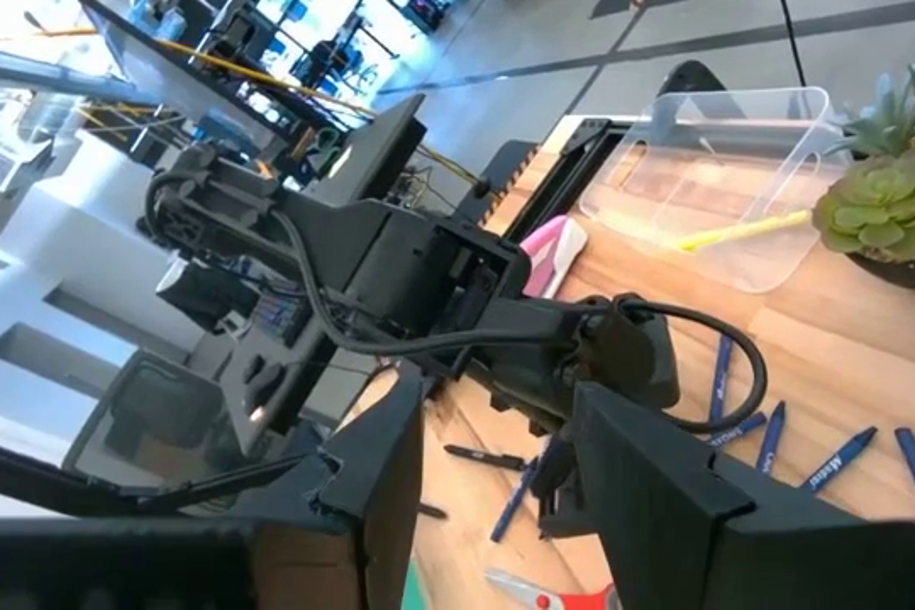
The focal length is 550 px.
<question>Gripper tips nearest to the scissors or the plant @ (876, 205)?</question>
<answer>plant</answer>
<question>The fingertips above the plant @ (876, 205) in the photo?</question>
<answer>no</answer>
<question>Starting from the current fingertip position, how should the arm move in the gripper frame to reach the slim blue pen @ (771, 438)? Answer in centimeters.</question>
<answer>right 20; down 15; forward 21</answer>
